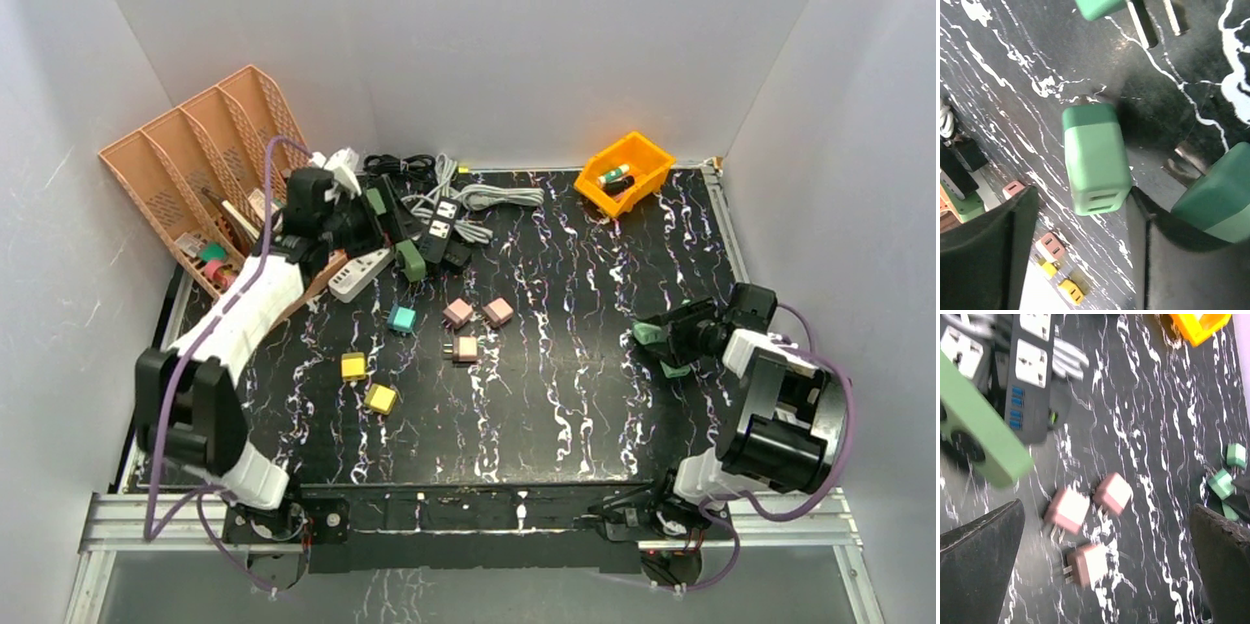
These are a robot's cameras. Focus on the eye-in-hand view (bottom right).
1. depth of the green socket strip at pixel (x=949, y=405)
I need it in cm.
~21.6 cm.
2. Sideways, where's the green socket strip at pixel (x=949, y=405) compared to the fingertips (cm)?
Left 12.1 cm.
